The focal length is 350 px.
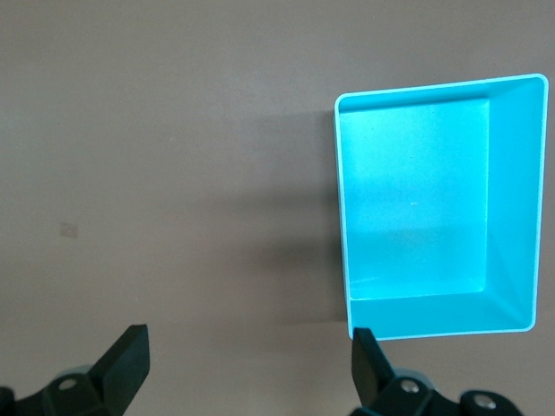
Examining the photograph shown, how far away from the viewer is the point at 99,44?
50.3cm

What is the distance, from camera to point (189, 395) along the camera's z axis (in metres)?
0.604

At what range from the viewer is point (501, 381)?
0.571m

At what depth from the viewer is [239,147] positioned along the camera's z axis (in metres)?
0.521

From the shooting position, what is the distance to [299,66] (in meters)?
0.496

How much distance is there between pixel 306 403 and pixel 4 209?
59.7 centimetres

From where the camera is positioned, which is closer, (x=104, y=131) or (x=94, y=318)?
(x=104, y=131)

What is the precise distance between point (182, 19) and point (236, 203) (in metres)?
0.275

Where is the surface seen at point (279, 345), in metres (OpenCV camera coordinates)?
(0.003, 0.230, 0.578)

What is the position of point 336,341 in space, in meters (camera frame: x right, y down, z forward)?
(0.098, 0.220, 0.571)

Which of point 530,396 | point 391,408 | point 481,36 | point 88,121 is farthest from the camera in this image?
point 530,396

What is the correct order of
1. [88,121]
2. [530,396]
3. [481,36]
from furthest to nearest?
[530,396], [88,121], [481,36]

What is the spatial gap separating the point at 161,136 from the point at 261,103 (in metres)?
0.159

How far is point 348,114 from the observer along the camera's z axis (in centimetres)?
50.4

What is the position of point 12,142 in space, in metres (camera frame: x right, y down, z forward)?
(-0.414, -0.103, 0.536)

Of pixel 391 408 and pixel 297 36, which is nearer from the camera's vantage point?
pixel 391 408

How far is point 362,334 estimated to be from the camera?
0.137 m

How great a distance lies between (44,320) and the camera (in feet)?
1.935

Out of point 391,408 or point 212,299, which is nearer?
point 391,408

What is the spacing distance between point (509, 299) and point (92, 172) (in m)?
0.643

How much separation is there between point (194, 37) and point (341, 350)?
0.537m

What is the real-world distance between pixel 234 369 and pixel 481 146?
529 mm

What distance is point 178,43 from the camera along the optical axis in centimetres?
49.8
